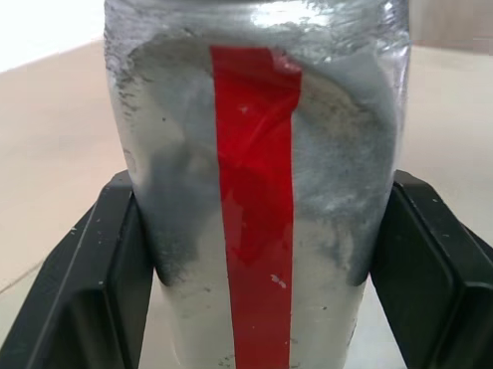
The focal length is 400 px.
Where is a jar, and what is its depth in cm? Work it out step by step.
Position in the image: (259, 211)
Endpoints: (123, 149), (396, 149)
Size in pixels = 396 - 123 = 273 px
Physical size ≈ 4.6 cm
Depth = focal length · physical size / size in pixels = 400 · 4.6 / 273 = 6.7 cm
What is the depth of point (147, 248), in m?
0.08
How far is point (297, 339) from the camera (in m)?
0.08
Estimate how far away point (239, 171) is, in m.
0.06
